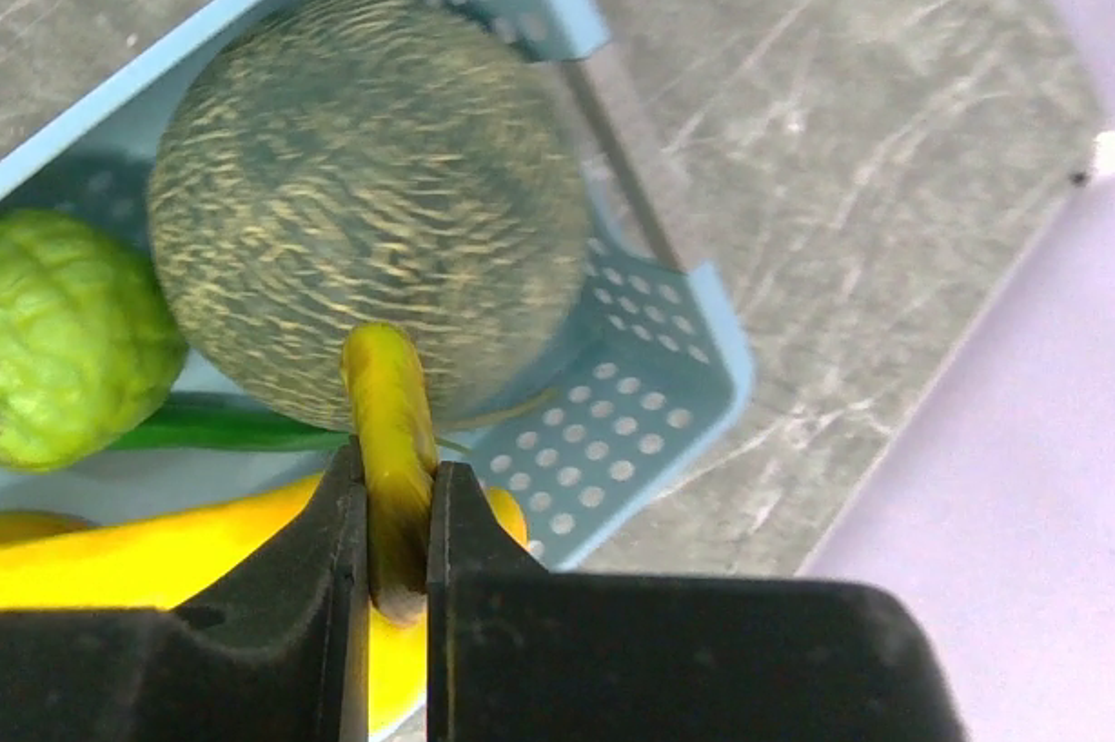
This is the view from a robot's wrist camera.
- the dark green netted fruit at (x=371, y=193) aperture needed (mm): 110
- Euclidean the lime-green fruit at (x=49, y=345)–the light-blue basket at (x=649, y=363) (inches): 8.7
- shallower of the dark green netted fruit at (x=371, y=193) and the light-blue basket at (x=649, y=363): dark green netted fruit
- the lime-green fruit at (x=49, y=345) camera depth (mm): 197
